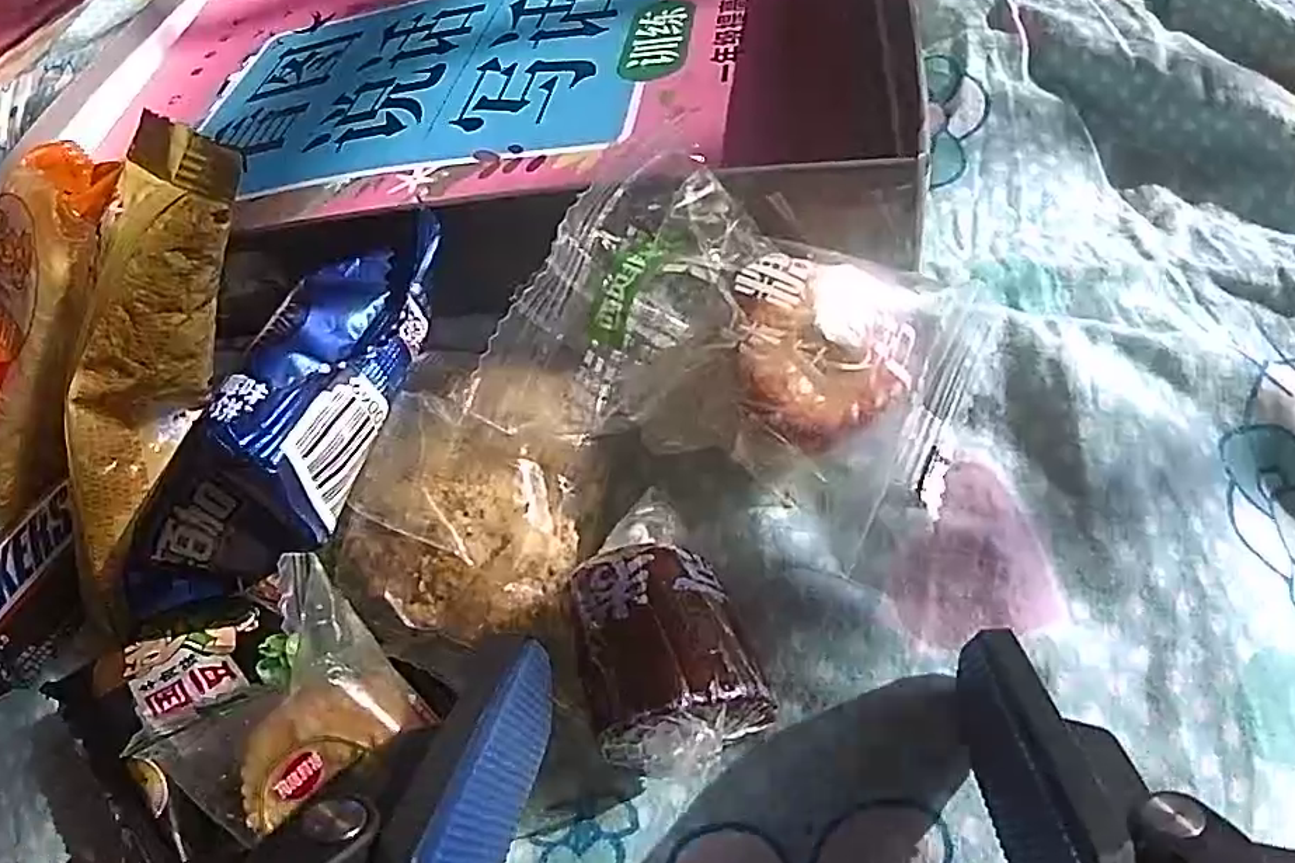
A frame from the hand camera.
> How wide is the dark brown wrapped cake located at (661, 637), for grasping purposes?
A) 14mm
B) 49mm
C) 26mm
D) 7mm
C
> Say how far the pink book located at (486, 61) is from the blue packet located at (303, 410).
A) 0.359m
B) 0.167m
B
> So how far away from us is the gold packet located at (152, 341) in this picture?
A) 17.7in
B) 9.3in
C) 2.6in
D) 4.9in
D
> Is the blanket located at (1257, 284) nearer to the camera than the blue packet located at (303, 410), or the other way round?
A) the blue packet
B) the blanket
A
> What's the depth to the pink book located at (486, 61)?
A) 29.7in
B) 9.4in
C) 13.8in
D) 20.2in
B
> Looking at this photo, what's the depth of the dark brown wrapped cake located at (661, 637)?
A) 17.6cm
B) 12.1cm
B
